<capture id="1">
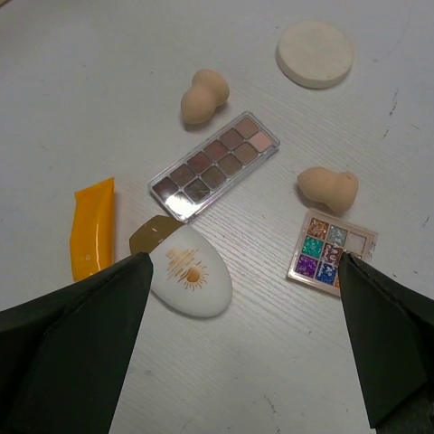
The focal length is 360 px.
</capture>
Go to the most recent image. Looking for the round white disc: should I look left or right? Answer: Right
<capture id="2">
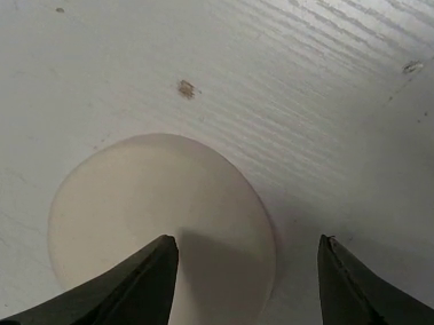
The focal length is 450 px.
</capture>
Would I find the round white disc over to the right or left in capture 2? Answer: Left
